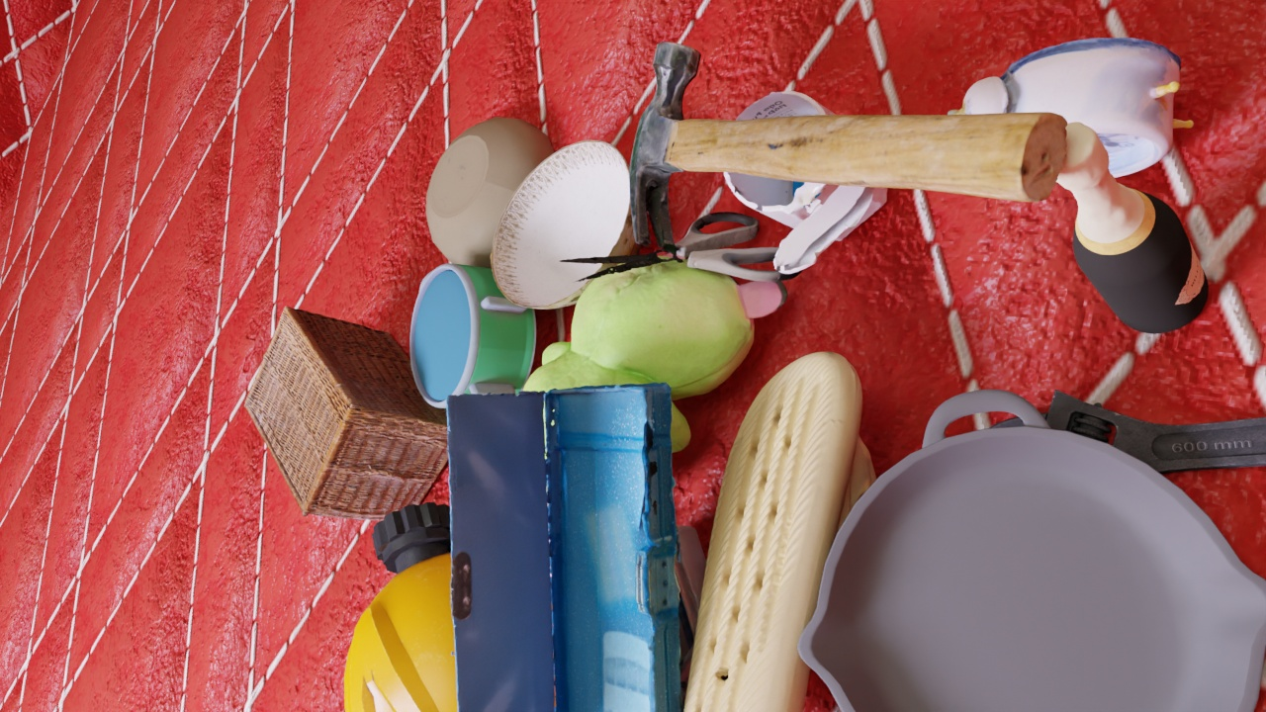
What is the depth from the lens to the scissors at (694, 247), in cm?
61.7
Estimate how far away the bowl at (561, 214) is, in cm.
72.4
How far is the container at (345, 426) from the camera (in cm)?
83.0
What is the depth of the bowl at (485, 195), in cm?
84.7
